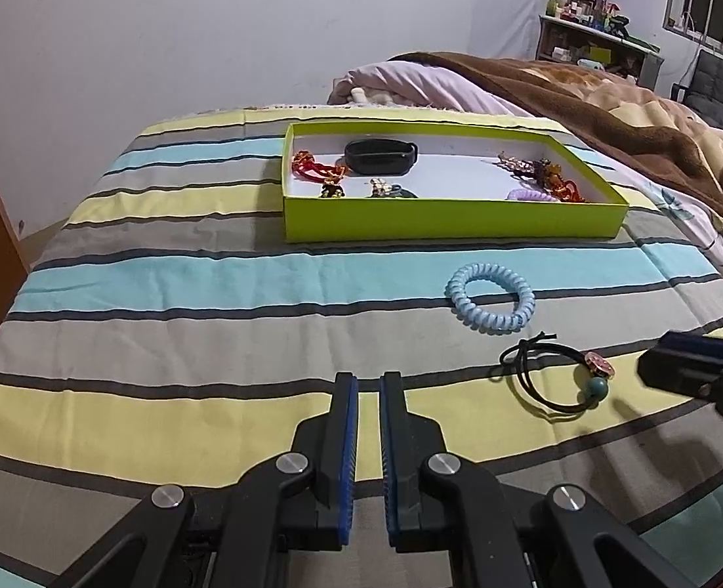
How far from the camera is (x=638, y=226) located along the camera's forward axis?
312mm

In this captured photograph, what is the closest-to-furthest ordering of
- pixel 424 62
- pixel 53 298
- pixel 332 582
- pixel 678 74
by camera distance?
pixel 332 582 < pixel 53 298 < pixel 424 62 < pixel 678 74

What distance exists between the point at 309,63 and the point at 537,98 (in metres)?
0.942

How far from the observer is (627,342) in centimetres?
21.4

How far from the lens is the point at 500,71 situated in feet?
2.400

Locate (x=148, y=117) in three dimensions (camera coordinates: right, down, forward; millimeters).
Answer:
(-684, -552, 1067)

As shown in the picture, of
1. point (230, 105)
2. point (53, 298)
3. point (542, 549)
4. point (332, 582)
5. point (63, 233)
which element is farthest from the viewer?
point (230, 105)

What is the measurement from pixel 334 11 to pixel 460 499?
5.153ft

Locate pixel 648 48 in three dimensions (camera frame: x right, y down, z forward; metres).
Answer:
(1.731, -1.467, 1.630)

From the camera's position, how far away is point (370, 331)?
0.216 metres

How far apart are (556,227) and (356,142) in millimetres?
197

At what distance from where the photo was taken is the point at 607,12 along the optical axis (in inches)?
69.02

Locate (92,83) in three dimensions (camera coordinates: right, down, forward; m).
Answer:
(-0.807, -0.612, 0.880)

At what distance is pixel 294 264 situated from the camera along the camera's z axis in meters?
0.251

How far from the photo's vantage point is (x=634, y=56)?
1682mm

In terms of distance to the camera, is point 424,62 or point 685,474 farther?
point 424,62

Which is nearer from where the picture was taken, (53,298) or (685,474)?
(685,474)

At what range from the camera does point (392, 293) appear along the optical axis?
237mm

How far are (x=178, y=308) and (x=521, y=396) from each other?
0.636 ft

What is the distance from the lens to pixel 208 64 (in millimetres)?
1084

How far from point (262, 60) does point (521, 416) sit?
54.58 inches

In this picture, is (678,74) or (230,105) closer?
(230,105)

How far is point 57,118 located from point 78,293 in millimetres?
1104
